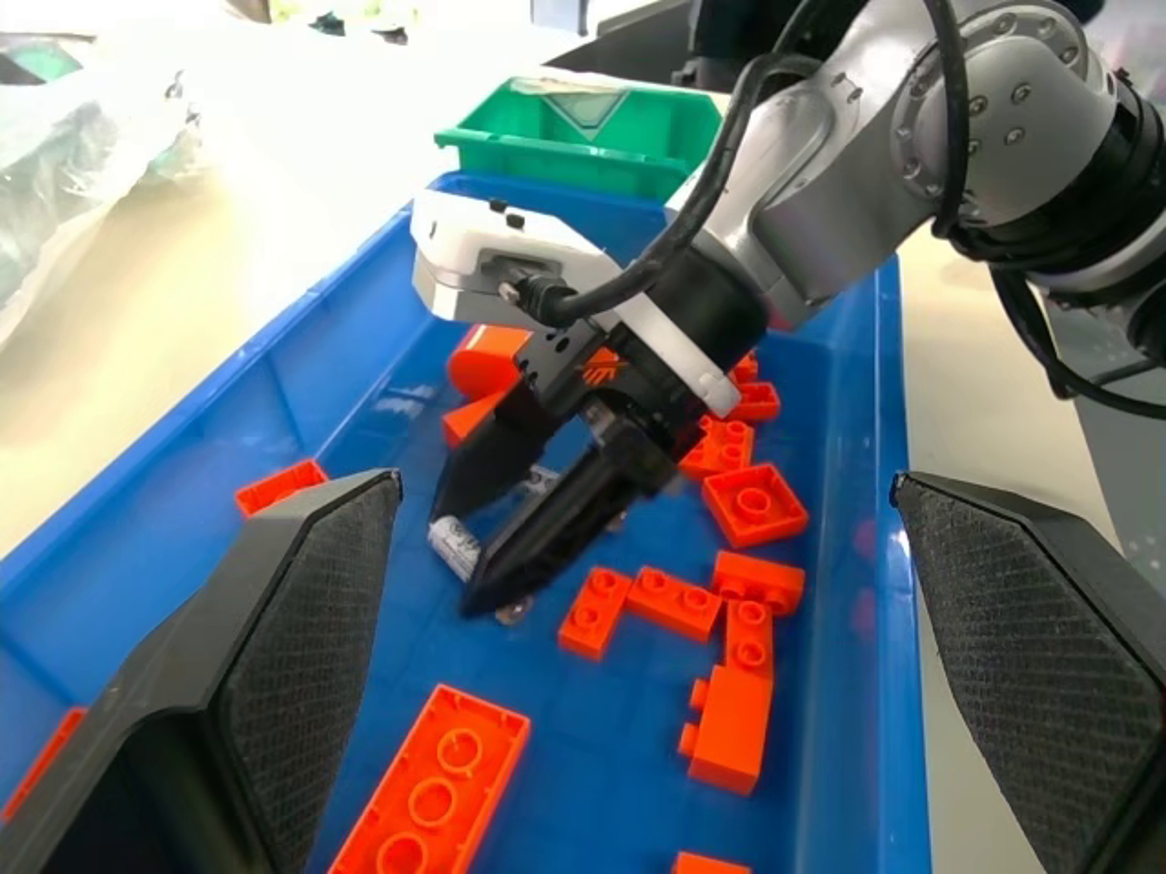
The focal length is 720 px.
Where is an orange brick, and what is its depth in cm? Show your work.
Location: (589, 627)
Opposite edges: (575, 653), (613, 572)
Apparent span = √((613 - 575)² + (653 - 572)²) = 89 px
Real span ≈ 3.0 cm
Depth = focal length · real span / apparent span = 720 · 3.0 / 89 = 24.3 cm
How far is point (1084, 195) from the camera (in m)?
0.202
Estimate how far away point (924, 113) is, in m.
0.183
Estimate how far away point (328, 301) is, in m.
0.283
